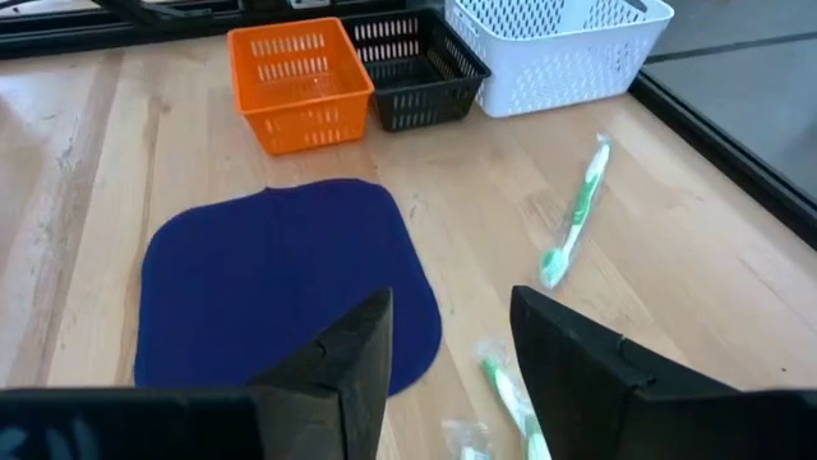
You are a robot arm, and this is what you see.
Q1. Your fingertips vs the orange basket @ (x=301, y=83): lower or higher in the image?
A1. lower

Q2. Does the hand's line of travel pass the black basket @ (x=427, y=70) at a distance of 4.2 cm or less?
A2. no

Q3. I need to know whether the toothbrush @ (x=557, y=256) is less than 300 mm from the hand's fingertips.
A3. yes

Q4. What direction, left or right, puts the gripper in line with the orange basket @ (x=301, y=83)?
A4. left

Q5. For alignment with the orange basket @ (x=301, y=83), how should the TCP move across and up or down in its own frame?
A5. left: 13.0 cm, up: 5.0 cm

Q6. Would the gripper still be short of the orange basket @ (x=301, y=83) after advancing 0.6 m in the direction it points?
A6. no

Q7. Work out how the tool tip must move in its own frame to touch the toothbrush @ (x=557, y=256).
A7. right: 9.5 cm, down: 6.5 cm, forward: 17.7 cm

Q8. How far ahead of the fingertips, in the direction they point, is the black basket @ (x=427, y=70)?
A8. 41.6 cm

